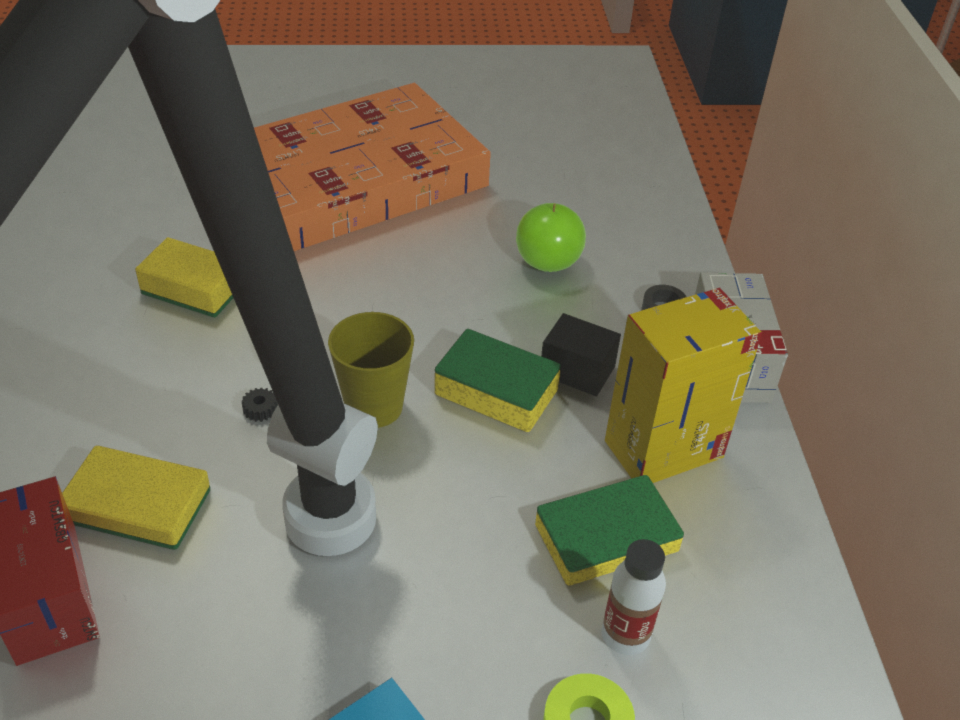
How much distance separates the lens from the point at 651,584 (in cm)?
83.2

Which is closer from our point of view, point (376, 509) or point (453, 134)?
point (376, 509)

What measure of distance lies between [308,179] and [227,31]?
6.611 feet

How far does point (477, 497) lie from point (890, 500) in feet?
1.988

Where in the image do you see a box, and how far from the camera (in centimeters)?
(582,353), 108.1 centimeters

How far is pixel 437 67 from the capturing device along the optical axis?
5.167ft

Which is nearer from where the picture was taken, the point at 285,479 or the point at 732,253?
the point at 285,479

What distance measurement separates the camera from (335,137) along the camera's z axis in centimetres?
133.7

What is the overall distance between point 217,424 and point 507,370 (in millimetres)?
294

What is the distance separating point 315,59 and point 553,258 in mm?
596

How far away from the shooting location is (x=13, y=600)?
2.701ft

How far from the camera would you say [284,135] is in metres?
1.335

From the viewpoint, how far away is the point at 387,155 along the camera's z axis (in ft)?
4.307

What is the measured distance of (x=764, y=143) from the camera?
1742mm

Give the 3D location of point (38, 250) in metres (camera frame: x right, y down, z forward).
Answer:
(-0.513, -0.127, 1.238)

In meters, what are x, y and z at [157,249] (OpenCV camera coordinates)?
(-0.360, -0.123, 1.190)

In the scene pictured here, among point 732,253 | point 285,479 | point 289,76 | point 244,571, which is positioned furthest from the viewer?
point 732,253

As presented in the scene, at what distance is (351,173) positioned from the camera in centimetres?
128.3
